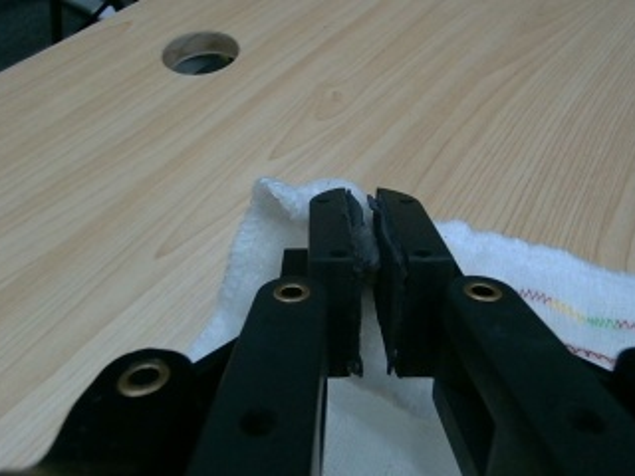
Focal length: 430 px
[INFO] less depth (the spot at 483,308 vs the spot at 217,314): The spot at 483,308.
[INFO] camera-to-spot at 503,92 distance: 0.26 m.
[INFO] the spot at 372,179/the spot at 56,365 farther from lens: The spot at 372,179.
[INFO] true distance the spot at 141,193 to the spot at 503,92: 0.21 m.
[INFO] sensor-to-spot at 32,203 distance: 0.21 m.
